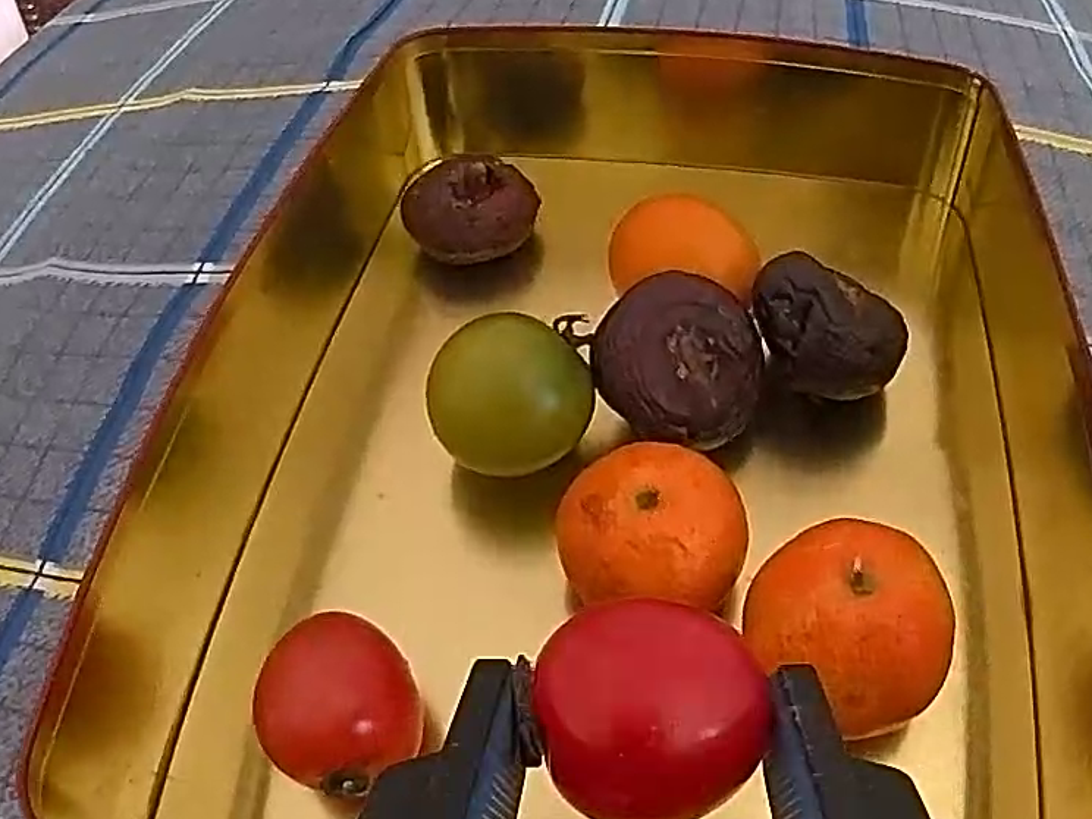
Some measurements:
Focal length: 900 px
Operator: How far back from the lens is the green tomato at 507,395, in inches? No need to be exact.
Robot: 7 inches
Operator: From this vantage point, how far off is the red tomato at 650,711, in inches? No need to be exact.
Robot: 4 inches
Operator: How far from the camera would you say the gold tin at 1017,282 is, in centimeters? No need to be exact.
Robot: 20 centimeters
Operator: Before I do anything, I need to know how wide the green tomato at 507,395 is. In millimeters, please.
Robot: 35 millimeters
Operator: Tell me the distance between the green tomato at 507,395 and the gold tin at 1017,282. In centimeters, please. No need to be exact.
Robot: 12 centimeters
